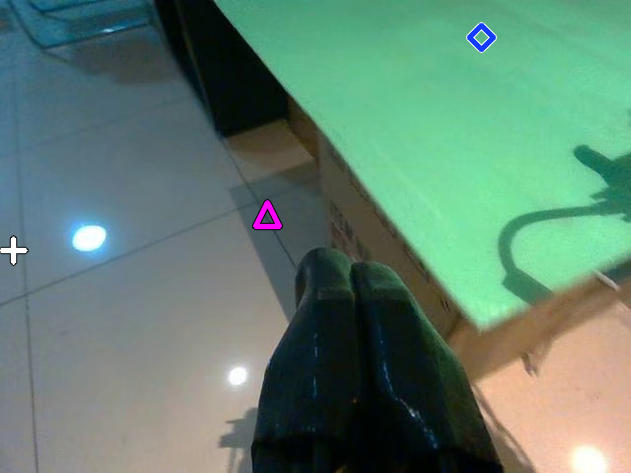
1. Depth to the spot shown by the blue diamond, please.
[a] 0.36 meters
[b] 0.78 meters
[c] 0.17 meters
[a]
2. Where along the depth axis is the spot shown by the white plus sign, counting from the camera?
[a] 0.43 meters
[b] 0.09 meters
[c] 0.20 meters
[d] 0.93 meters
[d]
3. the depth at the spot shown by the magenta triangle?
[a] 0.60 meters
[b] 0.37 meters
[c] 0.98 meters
[c]
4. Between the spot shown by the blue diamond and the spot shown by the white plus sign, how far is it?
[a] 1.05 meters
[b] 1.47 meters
[a]
